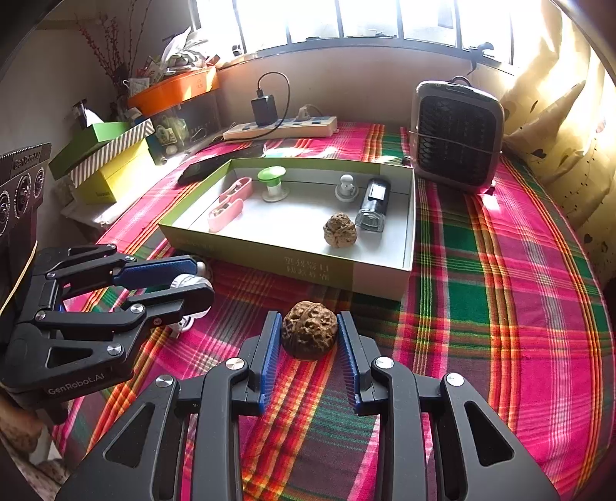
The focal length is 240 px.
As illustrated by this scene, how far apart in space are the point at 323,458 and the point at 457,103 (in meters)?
0.331

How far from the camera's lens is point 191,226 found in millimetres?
259

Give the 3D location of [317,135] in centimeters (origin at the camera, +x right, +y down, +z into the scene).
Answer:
(2.3, -23.9, 41.9)

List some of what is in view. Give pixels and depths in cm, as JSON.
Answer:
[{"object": "orange tray", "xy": [174, 87], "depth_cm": 39.9}, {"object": "green box", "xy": [308, 268], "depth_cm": 17.1}]

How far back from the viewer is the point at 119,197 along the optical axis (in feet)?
1.319

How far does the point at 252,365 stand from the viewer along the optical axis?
7.9cm

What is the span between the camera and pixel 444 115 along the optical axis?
19.7 cm

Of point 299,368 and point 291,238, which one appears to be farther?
point 291,238

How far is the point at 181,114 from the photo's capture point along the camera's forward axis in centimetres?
47.9

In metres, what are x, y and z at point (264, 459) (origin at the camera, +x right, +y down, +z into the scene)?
(-0.024, 0.118, 0.101)

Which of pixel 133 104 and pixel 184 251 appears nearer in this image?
pixel 184 251

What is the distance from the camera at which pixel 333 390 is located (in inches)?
5.04

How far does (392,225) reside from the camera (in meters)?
0.216

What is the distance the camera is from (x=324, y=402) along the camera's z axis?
124mm

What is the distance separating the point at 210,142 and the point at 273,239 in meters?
0.507

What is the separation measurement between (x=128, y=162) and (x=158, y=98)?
192 mm

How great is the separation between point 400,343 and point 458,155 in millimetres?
222

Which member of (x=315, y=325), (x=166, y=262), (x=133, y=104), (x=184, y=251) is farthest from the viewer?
(x=133, y=104)
